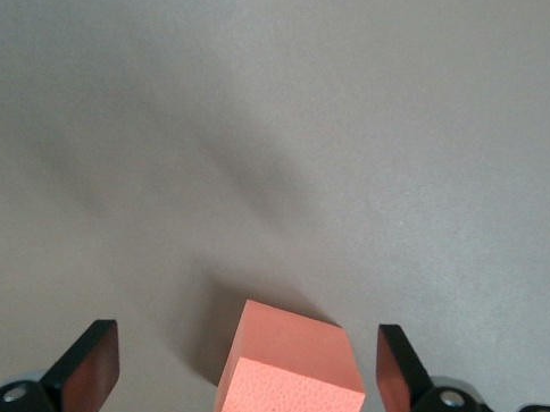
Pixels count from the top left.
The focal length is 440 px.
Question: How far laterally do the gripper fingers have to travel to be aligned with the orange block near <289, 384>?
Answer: Right by 16 mm.

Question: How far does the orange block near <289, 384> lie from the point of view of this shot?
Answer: About 193 mm.

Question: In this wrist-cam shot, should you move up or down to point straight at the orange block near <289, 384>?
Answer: Down.

